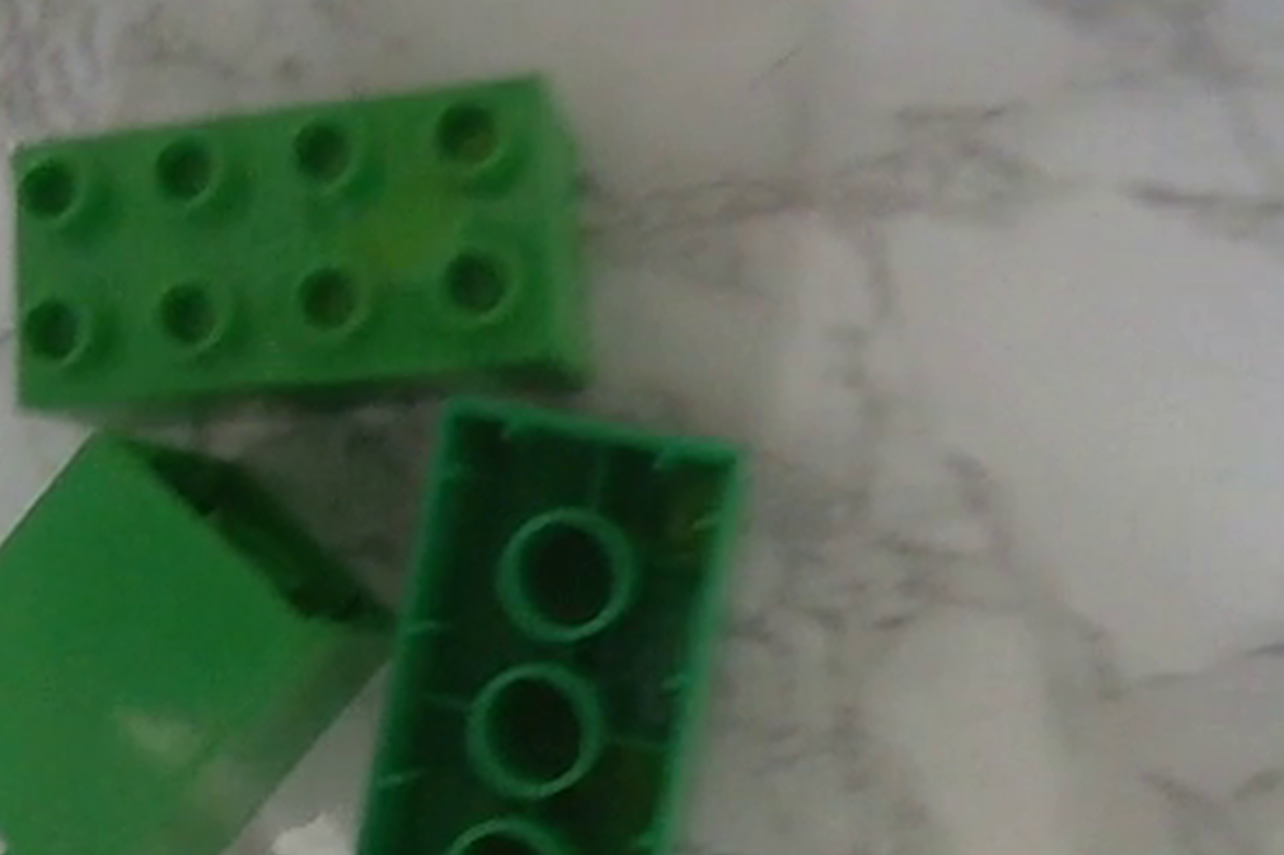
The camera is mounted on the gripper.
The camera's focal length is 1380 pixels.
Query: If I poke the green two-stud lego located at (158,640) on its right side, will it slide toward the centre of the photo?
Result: no
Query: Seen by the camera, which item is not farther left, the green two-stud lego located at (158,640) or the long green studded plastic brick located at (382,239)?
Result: the long green studded plastic brick
